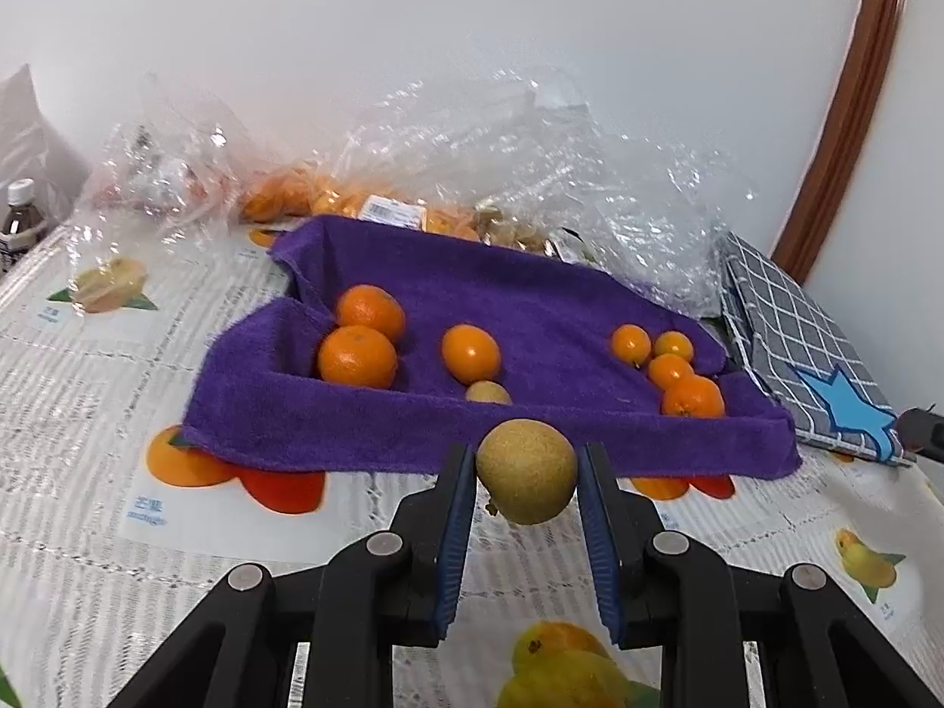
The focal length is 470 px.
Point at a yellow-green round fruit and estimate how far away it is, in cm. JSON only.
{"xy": [525, 462], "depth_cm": 11.1}
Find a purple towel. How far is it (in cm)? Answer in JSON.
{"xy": [261, 407], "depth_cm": 17.0}
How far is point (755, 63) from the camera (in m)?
0.54
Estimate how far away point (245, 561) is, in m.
0.13
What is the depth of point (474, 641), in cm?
14.4
